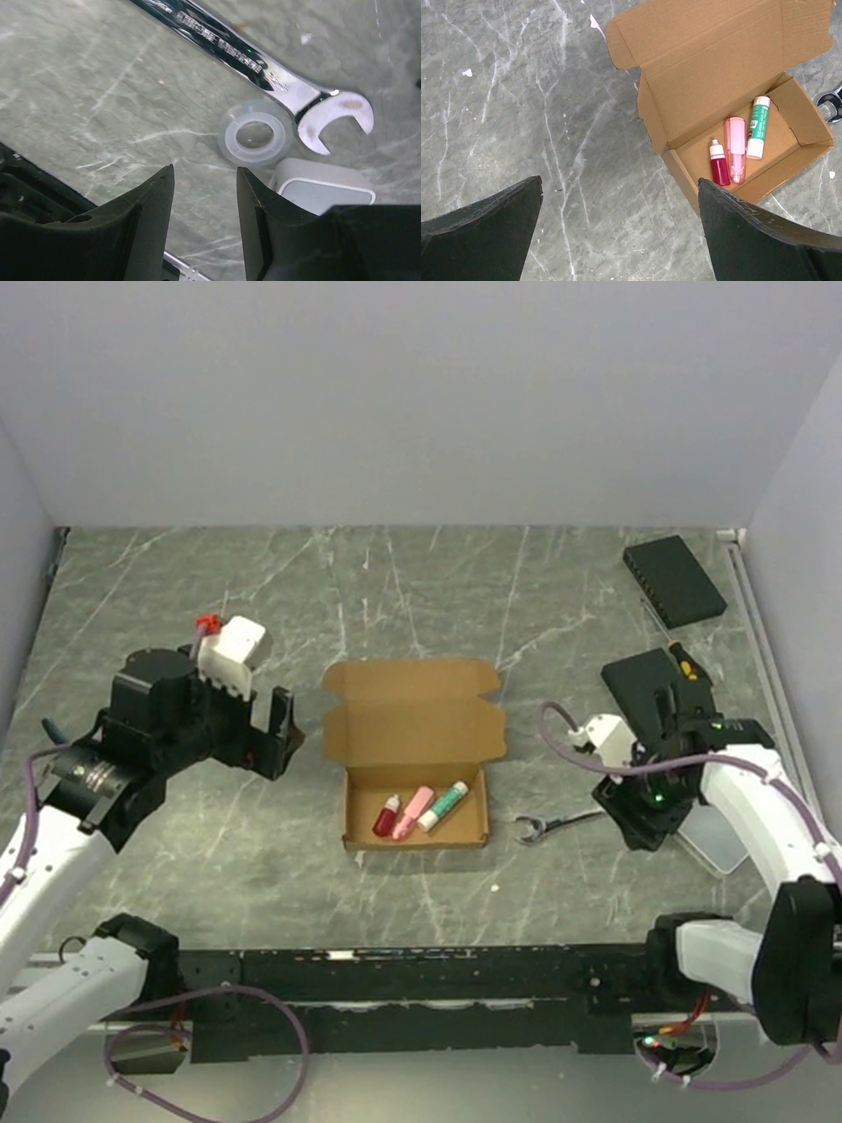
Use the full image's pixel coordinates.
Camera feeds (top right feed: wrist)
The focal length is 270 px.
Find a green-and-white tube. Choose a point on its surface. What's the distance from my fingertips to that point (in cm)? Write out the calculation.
Where the fingertips would meet: at (619, 182), depth ≈ 14.9 cm
Green-and-white tube: at (757, 124), depth ≈ 34.5 cm
Ahead = object depth - fingertip depth = 34.5 - 14.9 = 19.6 cm
Right of the fingertips ≈ 17.1 cm
Down from the fingertips ≈ -5.1 cm
Distance = √(ahead² + right² + down²) = √(19.6² + 17.1² + (-5.1)²) = 26.5 cm
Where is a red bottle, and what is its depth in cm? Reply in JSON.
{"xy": [719, 168], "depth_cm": 33.0}
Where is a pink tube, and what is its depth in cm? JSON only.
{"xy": [735, 148], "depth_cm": 34.1}
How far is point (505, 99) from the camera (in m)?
0.342
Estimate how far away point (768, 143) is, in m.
0.361
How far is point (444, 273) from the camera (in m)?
0.071
